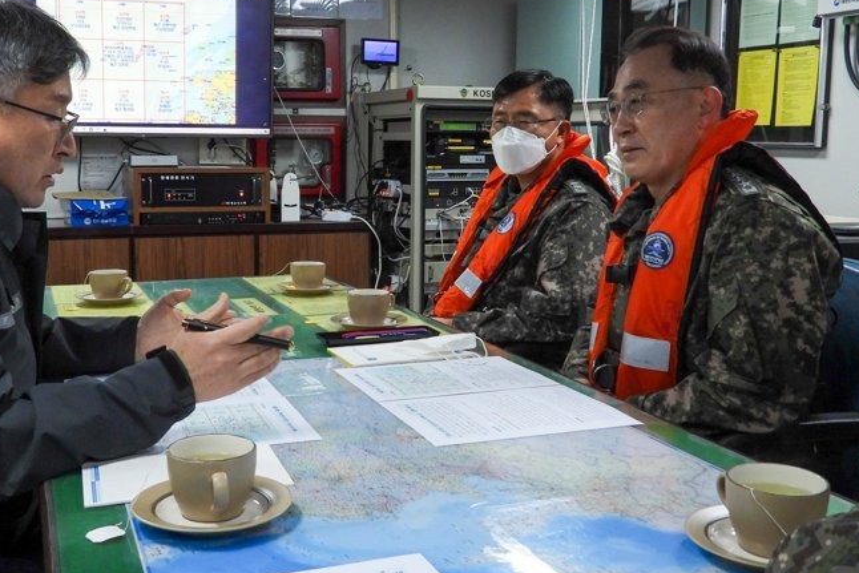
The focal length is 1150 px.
Q1. hey which is further back, the printed document located at <480, 399> or the flat screen monitor located at <162, 52>
A1. flat screen monitor

Q2. distance camera the white saucer located at <249, 519>
Give it in meters.
A2. 1.1

Q3. How far is the printed document located at <480, 399> located from the coffee cup with handle located at <770, 501> in meters?
A3. 0.5

Q4. What is the distance between the camera and the man wearing white face mask located at <531, 226> in meters?
A4. 2.6

